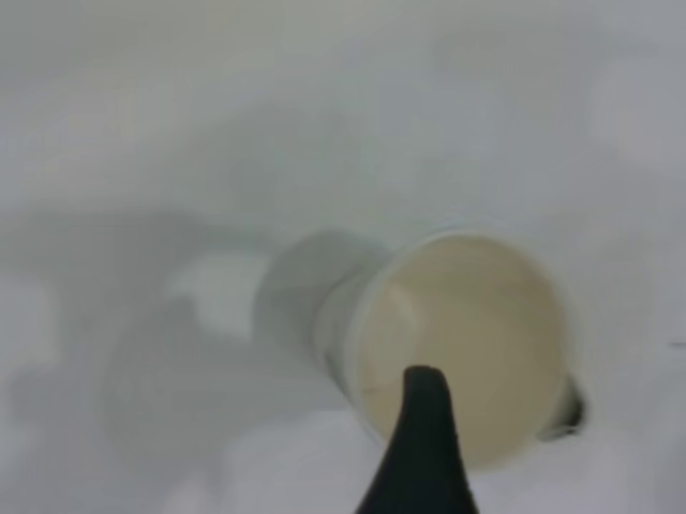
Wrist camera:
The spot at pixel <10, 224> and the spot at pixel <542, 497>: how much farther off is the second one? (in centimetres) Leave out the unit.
7.8
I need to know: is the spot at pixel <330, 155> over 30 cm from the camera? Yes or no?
yes
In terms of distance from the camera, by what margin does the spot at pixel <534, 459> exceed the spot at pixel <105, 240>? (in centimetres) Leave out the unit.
6.4
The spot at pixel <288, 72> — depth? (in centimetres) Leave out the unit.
35.0
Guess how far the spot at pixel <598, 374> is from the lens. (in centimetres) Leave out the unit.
39.7
